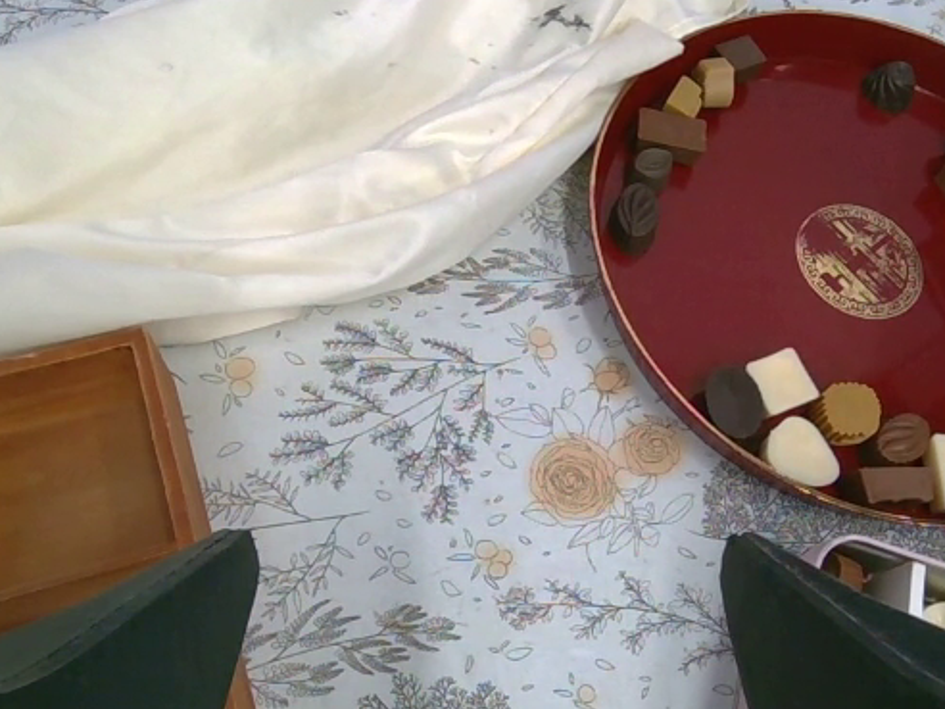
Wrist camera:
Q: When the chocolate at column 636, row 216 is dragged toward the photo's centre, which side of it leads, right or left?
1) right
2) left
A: 2
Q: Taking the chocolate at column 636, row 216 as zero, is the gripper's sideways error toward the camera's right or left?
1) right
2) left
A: 2
